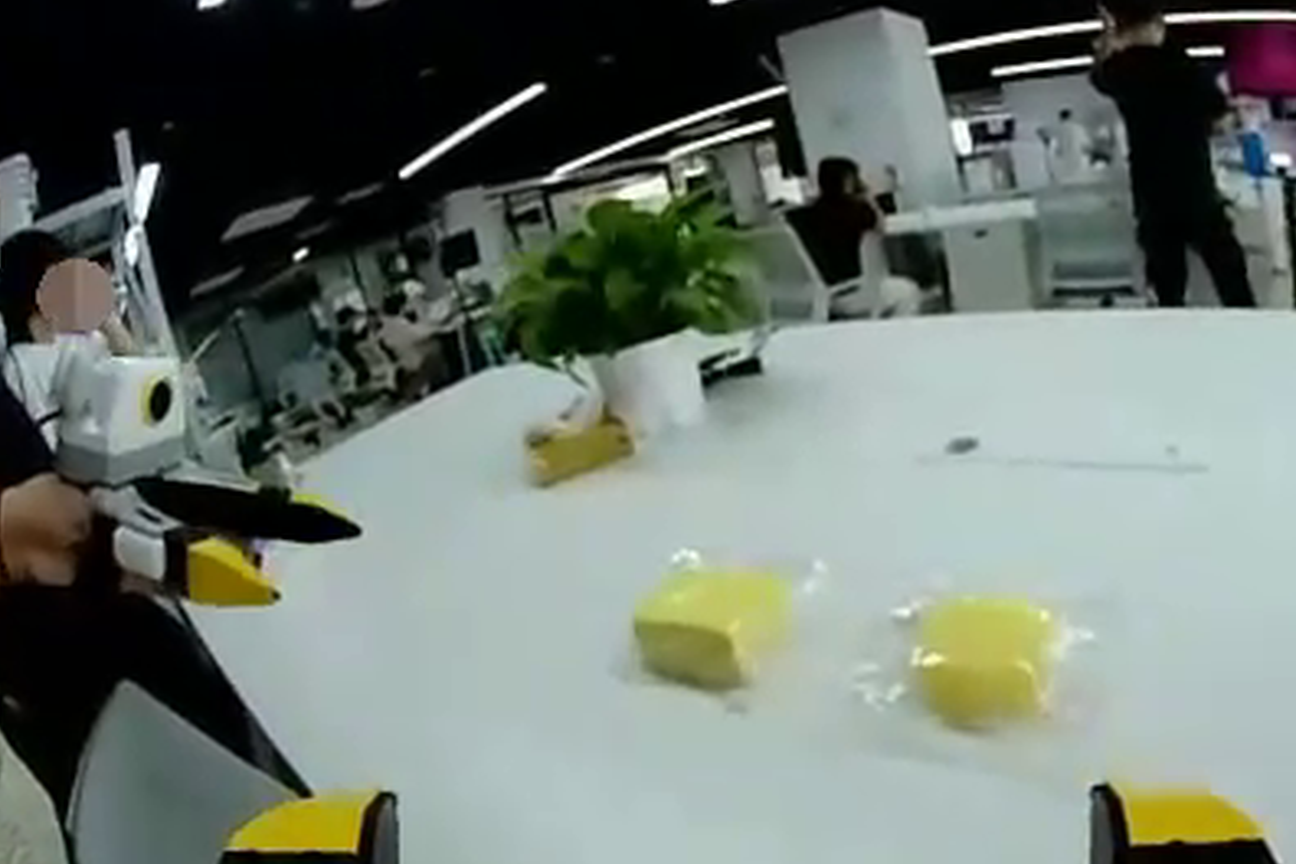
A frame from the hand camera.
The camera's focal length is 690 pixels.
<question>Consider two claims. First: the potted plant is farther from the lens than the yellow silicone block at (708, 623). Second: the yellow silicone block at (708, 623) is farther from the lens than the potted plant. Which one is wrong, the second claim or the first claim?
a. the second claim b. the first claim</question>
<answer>a. the second claim</answer>
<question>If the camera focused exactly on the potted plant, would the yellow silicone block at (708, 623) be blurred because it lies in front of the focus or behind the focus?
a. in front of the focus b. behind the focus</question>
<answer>a. in front of the focus</answer>
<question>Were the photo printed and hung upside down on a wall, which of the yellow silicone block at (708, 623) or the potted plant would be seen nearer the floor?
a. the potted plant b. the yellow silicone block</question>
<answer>a. the potted plant</answer>
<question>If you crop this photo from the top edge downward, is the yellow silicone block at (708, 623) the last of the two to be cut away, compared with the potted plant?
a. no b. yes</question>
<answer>b. yes</answer>
